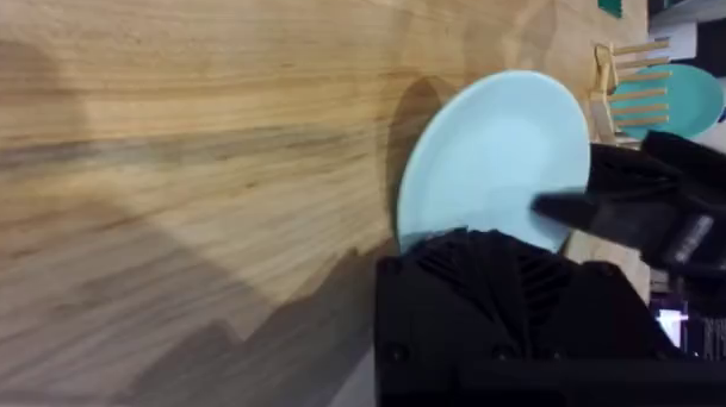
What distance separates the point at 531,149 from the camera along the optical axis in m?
0.207

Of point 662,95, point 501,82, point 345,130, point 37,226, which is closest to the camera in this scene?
point 37,226

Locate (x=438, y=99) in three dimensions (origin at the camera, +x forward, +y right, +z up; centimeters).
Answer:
(21.9, 3.8, 5.3)

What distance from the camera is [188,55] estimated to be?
114 millimetres

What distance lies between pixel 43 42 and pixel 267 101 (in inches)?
2.27

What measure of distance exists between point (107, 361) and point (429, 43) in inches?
7.27

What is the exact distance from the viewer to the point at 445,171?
0.622 feet

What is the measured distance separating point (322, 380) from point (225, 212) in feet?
0.237

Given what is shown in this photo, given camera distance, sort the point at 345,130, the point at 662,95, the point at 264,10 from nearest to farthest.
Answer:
1. the point at 264,10
2. the point at 345,130
3. the point at 662,95

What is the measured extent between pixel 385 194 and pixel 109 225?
0.329 ft

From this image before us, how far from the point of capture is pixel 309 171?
14.8 cm

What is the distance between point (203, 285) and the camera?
0.117 metres

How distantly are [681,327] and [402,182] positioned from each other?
8.474 ft

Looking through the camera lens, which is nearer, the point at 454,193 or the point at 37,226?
the point at 37,226

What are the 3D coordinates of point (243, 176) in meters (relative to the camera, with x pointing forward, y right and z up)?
(0.127, -0.035, 0.008)

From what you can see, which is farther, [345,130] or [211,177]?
[345,130]

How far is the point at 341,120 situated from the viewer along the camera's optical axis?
161mm

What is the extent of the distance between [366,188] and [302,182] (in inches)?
1.39

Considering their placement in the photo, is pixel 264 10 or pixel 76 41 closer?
pixel 76 41

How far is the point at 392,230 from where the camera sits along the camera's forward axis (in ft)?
0.586

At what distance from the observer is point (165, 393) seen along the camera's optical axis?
0.109m

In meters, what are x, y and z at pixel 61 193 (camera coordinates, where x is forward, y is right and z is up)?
(0.091, -0.063, 0.002)

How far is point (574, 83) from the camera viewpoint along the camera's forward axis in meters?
0.443
